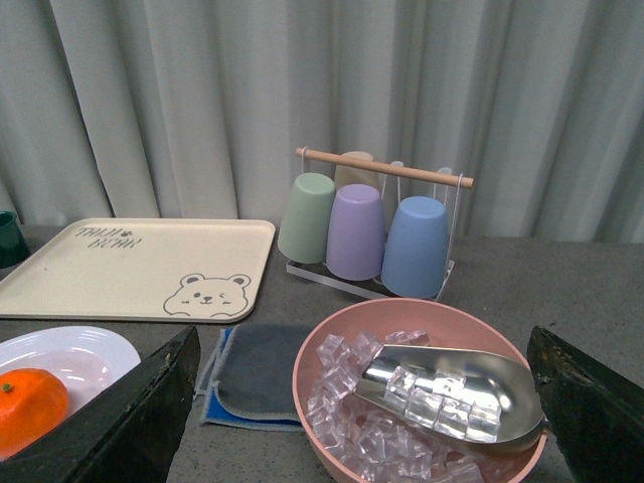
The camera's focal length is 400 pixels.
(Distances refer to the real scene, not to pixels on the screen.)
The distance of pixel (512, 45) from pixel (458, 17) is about 0.101 meters.
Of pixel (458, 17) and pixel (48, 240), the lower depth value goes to pixel (458, 17).
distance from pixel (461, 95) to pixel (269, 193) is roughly 0.354 meters
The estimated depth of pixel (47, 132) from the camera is 0.654 meters.
